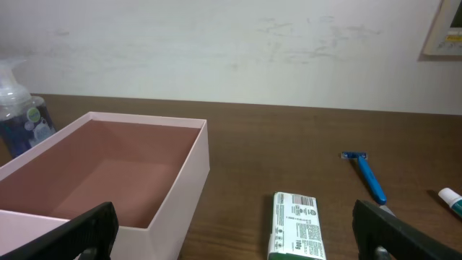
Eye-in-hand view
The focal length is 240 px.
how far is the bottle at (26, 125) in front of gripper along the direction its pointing 27 cm
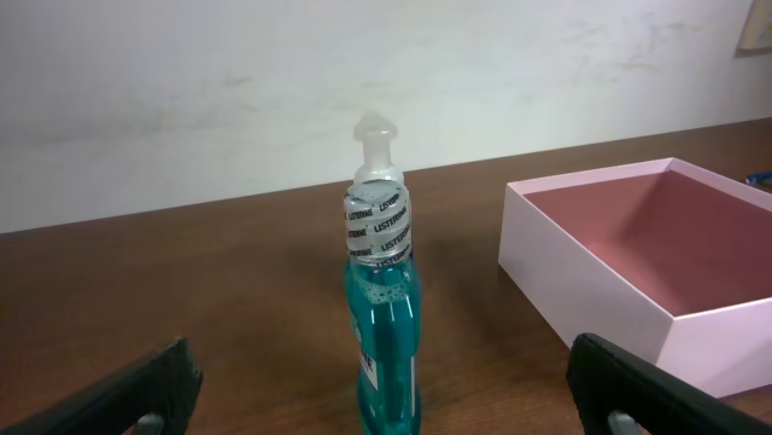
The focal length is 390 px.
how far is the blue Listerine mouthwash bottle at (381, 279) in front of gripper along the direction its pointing 8 cm
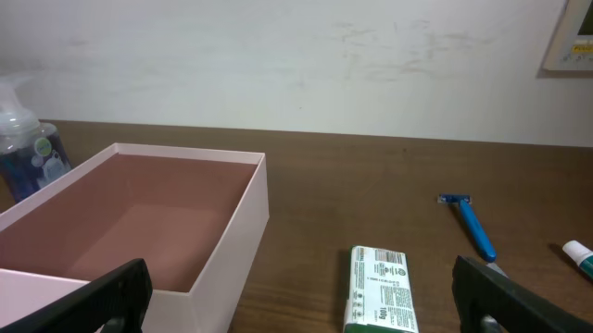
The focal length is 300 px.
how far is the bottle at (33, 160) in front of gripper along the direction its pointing 27 cm
